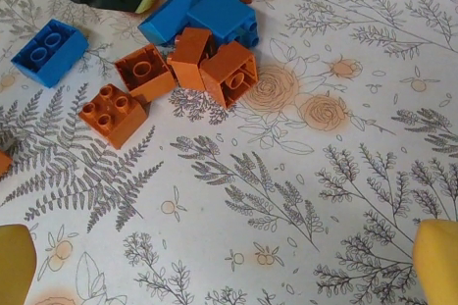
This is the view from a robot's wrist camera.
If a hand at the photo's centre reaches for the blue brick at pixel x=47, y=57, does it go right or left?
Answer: left
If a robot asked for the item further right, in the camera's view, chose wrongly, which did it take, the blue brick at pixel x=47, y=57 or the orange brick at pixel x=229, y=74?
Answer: the blue brick
